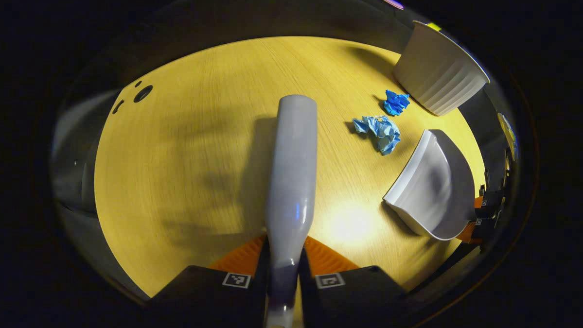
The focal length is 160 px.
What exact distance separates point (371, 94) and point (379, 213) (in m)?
0.219

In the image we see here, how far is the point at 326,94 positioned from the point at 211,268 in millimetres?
255

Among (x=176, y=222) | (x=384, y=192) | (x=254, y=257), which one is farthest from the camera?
(x=384, y=192)

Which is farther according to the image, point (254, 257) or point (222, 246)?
point (222, 246)

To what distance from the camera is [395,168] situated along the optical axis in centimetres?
18.0

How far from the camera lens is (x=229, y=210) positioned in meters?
0.136

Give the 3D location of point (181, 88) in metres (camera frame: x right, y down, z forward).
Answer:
(-0.177, -0.141, 0.176)

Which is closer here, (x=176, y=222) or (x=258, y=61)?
(x=176, y=222)

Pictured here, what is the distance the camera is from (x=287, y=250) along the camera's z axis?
0.090 metres

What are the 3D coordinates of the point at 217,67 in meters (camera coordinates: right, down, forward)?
(-0.125, -0.193, 0.198)

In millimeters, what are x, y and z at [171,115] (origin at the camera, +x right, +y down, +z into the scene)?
(-168, -78, 161)

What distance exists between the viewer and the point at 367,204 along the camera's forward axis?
0.159 metres

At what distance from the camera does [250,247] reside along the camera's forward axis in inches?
3.90

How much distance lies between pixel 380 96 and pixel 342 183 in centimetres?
20.7

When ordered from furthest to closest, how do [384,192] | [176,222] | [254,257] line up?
1. [384,192]
2. [176,222]
3. [254,257]

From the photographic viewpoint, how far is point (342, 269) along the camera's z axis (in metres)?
0.073

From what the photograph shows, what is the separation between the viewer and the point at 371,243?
0.145 m

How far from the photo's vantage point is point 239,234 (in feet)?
0.427

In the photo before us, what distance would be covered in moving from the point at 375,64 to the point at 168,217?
0.524 meters

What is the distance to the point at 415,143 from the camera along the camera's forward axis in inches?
8.04

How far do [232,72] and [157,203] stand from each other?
9.48 inches

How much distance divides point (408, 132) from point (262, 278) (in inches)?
11.74

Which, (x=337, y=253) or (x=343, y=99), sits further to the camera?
(x=343, y=99)
